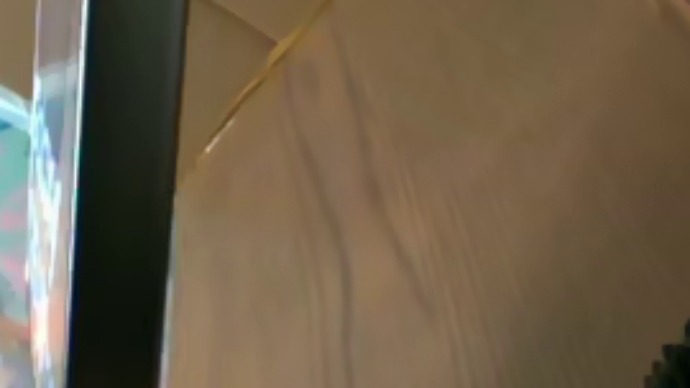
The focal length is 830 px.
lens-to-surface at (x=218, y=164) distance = 82 centimeters
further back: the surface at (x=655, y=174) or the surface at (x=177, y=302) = The surface at (x=177, y=302)
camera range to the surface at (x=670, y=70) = 40 centimeters
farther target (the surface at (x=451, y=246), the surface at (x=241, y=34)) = The surface at (x=241, y=34)
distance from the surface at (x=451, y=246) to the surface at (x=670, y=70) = 14 centimeters
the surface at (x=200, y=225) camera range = 78 centimeters
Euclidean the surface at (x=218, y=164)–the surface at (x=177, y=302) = 15 centimeters
